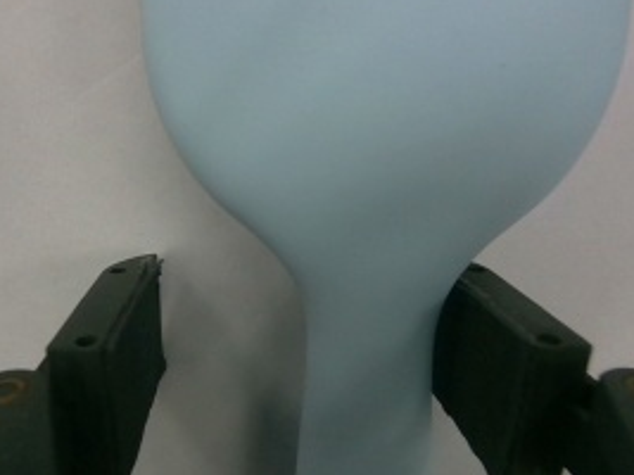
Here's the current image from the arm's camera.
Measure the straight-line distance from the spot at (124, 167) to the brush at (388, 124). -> About 0.067 m
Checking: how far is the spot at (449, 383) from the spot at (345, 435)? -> About 0.019 m
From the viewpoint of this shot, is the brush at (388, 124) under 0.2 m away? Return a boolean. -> True
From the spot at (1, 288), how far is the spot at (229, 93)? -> About 0.077 m
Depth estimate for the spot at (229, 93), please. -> About 0.065 m
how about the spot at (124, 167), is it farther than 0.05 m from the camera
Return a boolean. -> True
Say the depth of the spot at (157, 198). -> About 0.111 m
